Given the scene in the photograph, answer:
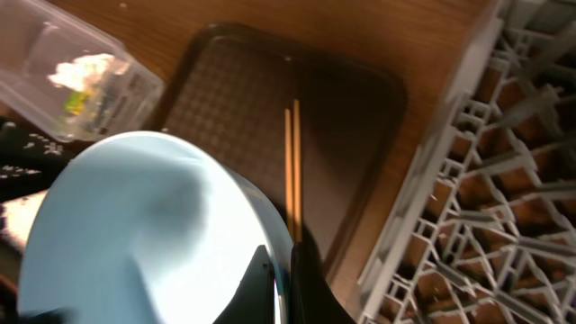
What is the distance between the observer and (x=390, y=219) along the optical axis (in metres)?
0.285

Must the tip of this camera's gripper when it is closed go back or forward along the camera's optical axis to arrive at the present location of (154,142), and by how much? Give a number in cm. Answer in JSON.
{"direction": "forward", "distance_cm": 1.8}

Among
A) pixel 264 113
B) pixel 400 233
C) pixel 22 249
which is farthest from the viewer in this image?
pixel 22 249

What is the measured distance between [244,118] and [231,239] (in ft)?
0.846

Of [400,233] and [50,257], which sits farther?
[400,233]

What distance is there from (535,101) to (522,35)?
112 millimetres

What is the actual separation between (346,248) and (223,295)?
208mm

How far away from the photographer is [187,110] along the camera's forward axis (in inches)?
15.82

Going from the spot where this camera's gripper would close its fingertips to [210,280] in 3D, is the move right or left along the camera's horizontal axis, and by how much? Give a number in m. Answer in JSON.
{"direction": "left", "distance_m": 0.036}

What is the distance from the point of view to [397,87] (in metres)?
0.336

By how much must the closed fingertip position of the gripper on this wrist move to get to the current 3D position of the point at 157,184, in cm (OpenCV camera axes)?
(-6.3, -2.3, 5.0)

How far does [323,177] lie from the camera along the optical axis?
1.111 feet

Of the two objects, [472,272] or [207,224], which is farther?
[472,272]

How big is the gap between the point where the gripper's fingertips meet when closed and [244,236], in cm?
4.4

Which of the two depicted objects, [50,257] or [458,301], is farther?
[458,301]

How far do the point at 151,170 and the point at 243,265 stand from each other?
0.203 feet

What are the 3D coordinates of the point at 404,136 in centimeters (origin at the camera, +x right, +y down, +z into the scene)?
(13.3, -2.7, 32.5)

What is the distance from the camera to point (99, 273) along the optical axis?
14.1 cm

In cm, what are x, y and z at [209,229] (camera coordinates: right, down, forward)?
(-3.7, 3.4, 14.3)

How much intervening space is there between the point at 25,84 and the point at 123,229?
523 mm

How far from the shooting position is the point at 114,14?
472 millimetres

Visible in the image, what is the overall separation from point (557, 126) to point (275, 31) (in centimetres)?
32.7

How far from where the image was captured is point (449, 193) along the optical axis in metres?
0.293

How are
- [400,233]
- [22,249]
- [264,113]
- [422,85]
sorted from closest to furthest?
[400,233]
[422,85]
[264,113]
[22,249]

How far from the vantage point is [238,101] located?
0.384 meters

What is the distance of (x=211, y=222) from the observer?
0.143m

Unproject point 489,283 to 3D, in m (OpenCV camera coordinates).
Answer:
(0.191, 0.116, 0.271)
